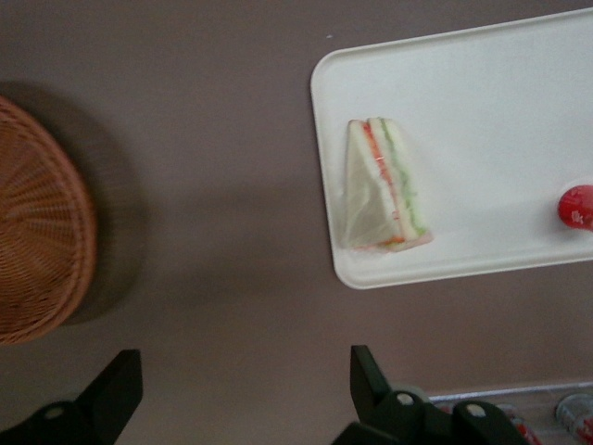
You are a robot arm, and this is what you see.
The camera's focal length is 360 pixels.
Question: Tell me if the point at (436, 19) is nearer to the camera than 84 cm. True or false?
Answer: true

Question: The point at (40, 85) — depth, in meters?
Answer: Approximately 0.395 m.

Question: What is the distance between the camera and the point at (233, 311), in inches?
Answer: Looks like 17.9 in.

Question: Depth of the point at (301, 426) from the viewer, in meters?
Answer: The depth is 0.495 m.

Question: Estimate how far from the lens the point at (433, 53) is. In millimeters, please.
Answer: 374 mm or so.

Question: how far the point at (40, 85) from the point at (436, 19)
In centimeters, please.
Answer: ~43.2 cm

